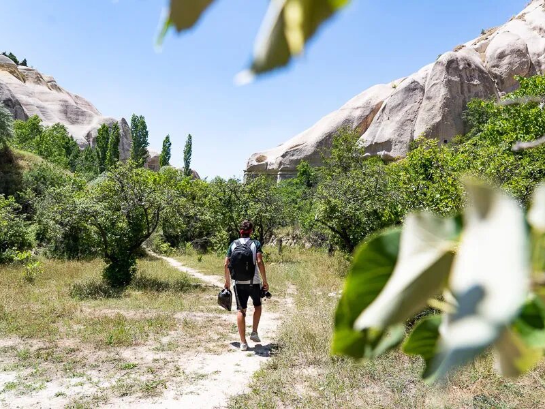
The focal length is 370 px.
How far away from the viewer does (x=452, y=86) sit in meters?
29.7

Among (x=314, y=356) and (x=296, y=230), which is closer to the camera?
(x=314, y=356)

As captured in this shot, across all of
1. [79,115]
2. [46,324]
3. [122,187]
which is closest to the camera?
[46,324]

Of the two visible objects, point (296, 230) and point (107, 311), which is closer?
point (107, 311)

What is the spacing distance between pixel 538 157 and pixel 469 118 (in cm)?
2347

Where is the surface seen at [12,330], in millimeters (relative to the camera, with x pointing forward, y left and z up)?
(5663, 4066, -1967)

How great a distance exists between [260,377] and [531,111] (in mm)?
10251

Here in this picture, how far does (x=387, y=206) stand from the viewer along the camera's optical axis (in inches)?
485

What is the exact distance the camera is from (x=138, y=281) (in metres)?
9.83

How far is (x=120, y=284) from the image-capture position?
9.51 metres

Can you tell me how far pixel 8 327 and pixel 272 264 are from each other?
10.4 m

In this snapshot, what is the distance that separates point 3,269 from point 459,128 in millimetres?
30757

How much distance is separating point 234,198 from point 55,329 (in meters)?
12.8

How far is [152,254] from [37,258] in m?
7.33

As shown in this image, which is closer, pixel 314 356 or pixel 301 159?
pixel 314 356

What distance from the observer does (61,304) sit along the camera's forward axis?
23.8ft

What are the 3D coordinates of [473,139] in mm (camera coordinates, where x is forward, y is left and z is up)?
(10810, -5786, 1871)

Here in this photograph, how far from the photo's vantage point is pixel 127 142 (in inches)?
2494

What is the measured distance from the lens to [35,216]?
16.5 m

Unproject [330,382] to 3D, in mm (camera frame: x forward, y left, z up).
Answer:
(4083, -631, -1951)

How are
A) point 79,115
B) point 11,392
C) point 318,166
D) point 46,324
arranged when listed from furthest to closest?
point 79,115, point 318,166, point 46,324, point 11,392

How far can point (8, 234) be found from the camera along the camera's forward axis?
1159cm

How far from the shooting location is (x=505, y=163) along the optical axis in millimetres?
7134
